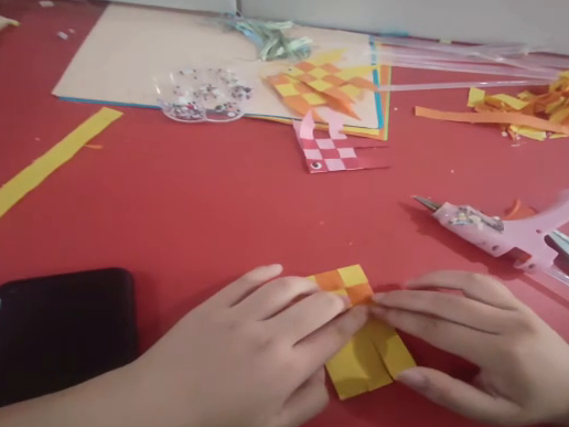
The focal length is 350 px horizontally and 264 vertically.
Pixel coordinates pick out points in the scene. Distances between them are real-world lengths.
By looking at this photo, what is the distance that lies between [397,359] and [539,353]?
83 mm

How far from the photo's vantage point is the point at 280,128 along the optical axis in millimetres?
339

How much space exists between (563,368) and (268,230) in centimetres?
22.0

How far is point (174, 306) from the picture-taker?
235mm

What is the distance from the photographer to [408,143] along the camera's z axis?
34.2 cm

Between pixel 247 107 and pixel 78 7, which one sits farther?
pixel 78 7

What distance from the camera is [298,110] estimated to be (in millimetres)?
349

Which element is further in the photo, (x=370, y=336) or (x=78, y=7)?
(x=78, y=7)

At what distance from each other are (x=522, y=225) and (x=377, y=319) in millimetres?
156

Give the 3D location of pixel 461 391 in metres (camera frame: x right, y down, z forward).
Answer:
(0.097, 0.129, 0.170)

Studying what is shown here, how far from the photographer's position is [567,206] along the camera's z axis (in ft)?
0.872

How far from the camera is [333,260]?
25.9 centimetres

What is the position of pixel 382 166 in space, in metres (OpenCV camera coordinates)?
(0.094, -0.057, 0.321)

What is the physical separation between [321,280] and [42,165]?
0.249 m

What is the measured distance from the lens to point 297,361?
17.8 cm

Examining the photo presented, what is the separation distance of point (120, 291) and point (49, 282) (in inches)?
1.74

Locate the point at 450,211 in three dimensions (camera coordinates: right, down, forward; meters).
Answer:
(0.136, -0.002, 0.271)

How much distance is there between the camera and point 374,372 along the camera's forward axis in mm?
209

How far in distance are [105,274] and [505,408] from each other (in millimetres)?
259

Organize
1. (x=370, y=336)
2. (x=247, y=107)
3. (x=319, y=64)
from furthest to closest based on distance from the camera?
1. (x=319, y=64)
2. (x=247, y=107)
3. (x=370, y=336)

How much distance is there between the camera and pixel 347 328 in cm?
20.9

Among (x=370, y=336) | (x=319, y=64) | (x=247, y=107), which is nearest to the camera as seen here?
(x=370, y=336)

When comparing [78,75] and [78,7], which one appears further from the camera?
[78,7]
